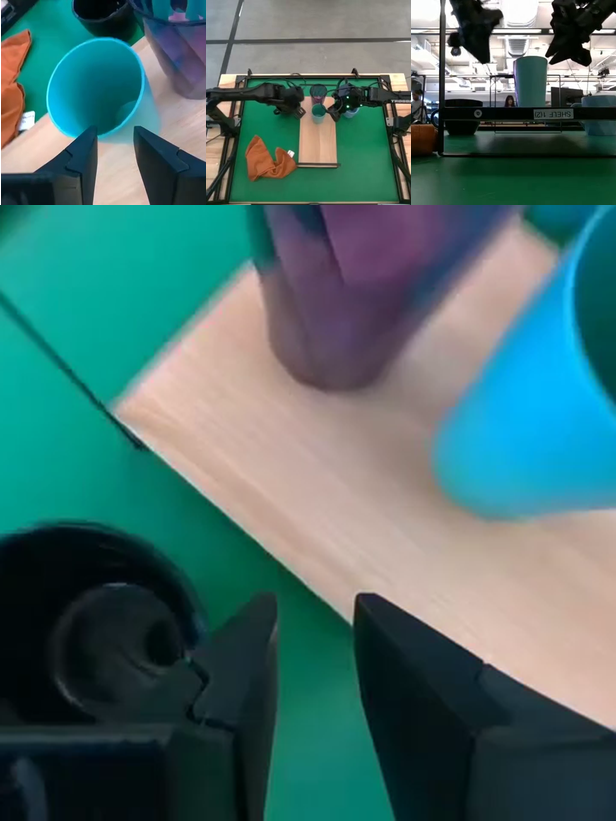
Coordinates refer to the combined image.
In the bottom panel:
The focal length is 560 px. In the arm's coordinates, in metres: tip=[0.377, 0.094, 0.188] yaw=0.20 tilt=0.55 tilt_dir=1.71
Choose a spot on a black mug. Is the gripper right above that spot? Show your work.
Black mug: pixel (59, 632)
Spot straight below the gripper: (275, 626)
Offset right in the picture: about -0.108 m
Offset up in the picture: about -0.004 m
Picture right, in the arm's axes = (cos(yaw), sin(yaw)) = (cos(0.20), sin(0.20)) = (0.980, 0.199)
Picture up, in the arm's axes = (-sin(yaw), cos(yaw)) = (-0.199, 0.980)
Move = offset right * picture right + offset up * picture up = -0.108 * (0.980, 0.199) + (-0.004) * (-0.199, 0.980) = (-0.105, -0.025) m
Target = tip + move = (0.377, 0.094) + (-0.105, -0.025) = (0.272, 0.069) m
Length of the move = sqrt((-0.105)^2 + (-0.025)^2) = 0.108 m
Lined up (within 0.02 m)? 0.108 >= 0.02, so no
